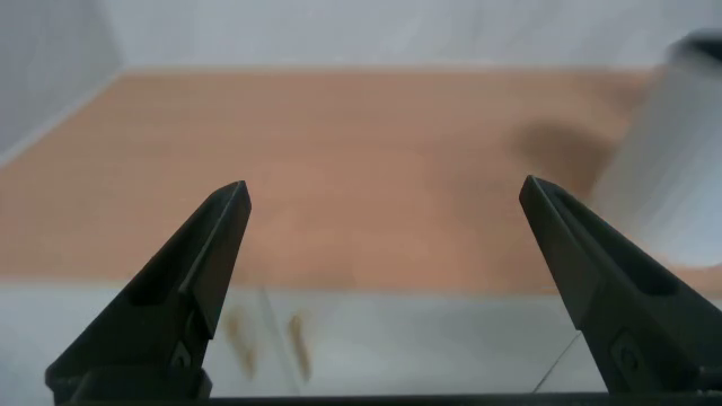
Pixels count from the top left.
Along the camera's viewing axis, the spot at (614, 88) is 67.4 cm out.
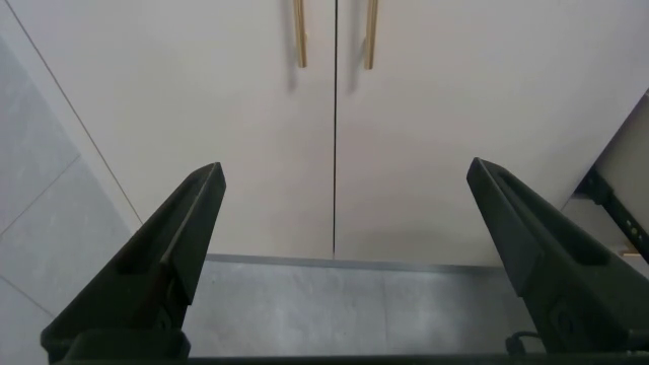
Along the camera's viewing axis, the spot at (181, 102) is 41.9 cm out.
